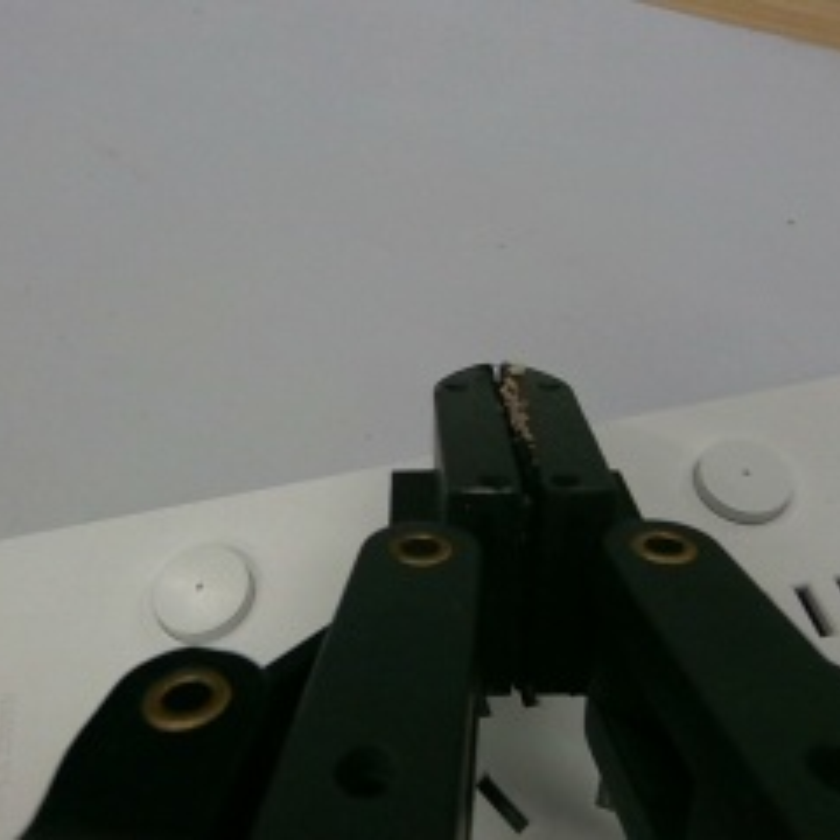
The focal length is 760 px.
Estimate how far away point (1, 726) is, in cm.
10.0
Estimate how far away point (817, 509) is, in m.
0.12
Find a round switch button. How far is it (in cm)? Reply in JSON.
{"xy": [201, 586], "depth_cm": 11.2}
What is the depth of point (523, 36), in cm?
30.2
